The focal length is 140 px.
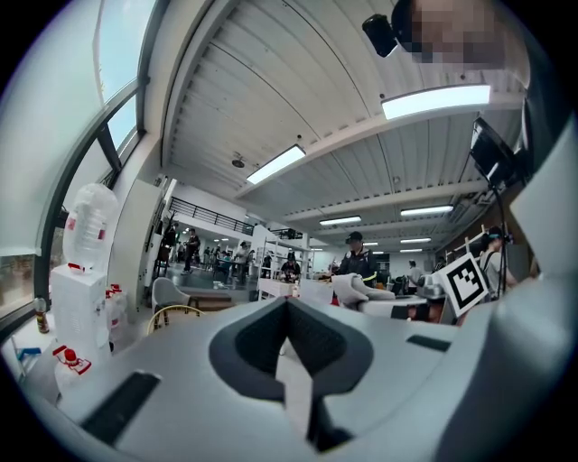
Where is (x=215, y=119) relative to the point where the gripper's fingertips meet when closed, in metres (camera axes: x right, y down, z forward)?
(-1.052, -1.656, 1.358)

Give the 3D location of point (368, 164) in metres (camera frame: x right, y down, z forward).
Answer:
(1.387, -1.173, 2.028)

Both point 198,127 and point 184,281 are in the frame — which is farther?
point 184,281

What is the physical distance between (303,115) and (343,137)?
1.893 ft

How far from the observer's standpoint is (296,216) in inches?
176.62

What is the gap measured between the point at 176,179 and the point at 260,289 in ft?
10.840

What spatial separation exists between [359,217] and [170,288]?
3999mm

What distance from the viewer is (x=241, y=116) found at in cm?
145.4

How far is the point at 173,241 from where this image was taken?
279.5cm

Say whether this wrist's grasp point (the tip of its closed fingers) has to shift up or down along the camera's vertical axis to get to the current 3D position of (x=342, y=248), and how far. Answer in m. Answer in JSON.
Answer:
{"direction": "down", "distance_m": 0.622}

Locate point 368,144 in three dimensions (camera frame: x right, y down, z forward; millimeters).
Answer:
(1185, -1298, 1648)

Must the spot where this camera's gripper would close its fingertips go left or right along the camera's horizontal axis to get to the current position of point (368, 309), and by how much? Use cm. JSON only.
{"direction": "right", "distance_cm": 10.1}

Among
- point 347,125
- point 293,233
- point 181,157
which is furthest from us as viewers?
point 293,233

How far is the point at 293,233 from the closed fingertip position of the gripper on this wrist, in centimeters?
493.8

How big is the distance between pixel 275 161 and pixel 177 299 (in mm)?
2125

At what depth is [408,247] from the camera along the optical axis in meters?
4.610

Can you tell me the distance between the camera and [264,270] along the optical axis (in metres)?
4.194

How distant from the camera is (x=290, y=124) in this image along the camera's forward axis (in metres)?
1.540

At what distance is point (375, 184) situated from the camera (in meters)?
2.484

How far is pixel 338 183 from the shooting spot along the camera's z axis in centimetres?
270.4

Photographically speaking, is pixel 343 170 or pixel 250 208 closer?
pixel 343 170

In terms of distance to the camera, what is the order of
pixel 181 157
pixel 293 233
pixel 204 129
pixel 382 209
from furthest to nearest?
pixel 293 233 > pixel 382 209 > pixel 181 157 > pixel 204 129

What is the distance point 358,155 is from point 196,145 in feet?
9.209

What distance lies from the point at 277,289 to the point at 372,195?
3.053m

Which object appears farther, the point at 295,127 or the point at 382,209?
the point at 382,209

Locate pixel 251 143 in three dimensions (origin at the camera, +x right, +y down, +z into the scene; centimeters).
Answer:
(-60.2, -142.3, 193.0)

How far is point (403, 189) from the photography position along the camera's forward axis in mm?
2417
